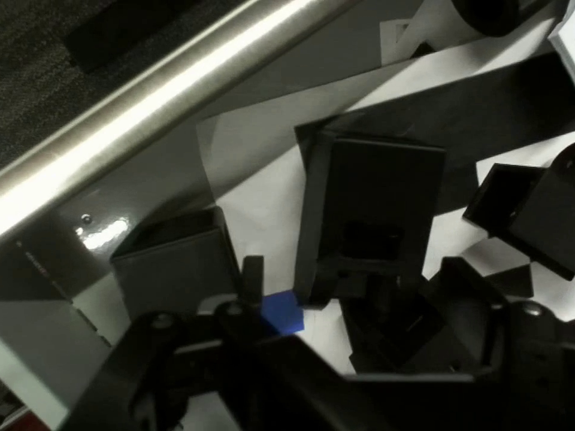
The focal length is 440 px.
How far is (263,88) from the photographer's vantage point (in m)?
0.199

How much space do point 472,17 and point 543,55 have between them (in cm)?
4.9

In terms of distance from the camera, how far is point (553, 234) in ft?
0.643

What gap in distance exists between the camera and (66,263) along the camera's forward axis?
0.206m

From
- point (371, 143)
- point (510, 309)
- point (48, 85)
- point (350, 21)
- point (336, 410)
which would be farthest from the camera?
point (48, 85)

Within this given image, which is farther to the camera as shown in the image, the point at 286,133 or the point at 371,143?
the point at 286,133

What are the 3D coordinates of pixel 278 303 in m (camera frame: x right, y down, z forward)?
(-0.005, 0.045, 0.223)

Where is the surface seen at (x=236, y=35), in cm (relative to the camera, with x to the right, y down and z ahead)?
(-1.5, -5.4, 13.1)

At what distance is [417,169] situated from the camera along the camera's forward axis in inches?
7.04

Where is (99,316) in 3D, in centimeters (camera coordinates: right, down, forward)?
(-9.3, 5.0, 21.5)

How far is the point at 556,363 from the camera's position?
0.309 feet

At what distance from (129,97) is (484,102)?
16.7 centimetres

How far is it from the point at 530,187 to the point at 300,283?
0.355 ft

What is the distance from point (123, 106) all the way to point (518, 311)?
12.7 centimetres

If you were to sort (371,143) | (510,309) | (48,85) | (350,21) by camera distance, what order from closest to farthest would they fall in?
(510,309)
(371,143)
(350,21)
(48,85)

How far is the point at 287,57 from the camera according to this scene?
198 mm

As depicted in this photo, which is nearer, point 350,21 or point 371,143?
point 371,143

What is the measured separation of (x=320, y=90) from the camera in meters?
0.203

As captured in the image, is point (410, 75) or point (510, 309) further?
point (410, 75)

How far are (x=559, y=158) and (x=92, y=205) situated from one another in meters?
0.219

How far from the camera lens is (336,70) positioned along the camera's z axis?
7.95 inches

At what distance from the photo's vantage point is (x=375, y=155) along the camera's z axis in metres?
0.176

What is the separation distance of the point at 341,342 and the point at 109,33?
756 mm
